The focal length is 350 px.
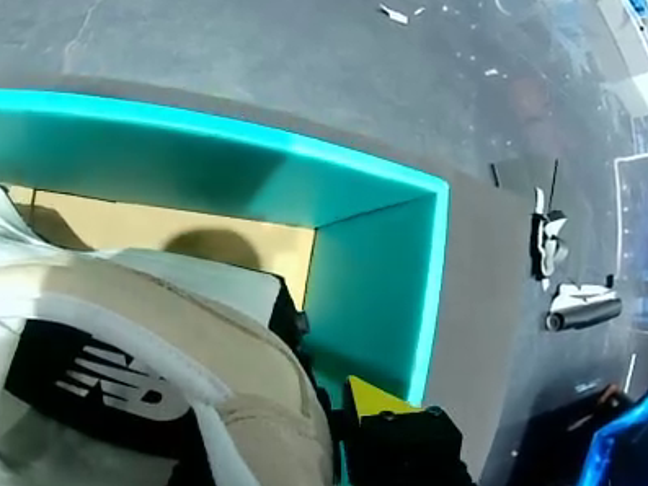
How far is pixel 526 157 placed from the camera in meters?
1.569

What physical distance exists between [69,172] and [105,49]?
108.4cm

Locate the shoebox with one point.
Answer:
[386,287]

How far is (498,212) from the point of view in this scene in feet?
1.154

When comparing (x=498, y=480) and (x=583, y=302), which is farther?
(x=583, y=302)

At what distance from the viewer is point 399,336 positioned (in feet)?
0.467

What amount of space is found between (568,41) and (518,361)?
270.8cm

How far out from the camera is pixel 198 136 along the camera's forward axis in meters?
0.103

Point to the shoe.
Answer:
(118, 320)

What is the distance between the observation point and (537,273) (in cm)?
156.5

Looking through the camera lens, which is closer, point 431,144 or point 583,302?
point 431,144

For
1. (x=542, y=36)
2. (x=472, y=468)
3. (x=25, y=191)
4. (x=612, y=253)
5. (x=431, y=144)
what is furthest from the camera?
(x=612, y=253)

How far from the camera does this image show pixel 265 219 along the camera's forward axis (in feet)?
0.753

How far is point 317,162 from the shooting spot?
0.390 ft

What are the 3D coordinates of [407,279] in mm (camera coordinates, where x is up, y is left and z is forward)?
(-16, -36, 145)

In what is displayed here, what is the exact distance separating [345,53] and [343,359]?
4.146 ft

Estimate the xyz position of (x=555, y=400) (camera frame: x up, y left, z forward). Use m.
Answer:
(-0.976, -1.479, 1.664)

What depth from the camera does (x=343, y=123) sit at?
1.153m

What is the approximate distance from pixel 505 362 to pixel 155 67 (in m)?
1.167
